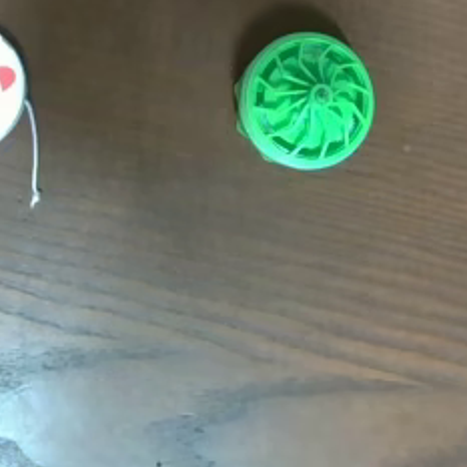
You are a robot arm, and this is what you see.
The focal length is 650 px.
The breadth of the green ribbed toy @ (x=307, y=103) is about 5.1 cm.
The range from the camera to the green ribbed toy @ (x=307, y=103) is 24.1 cm.
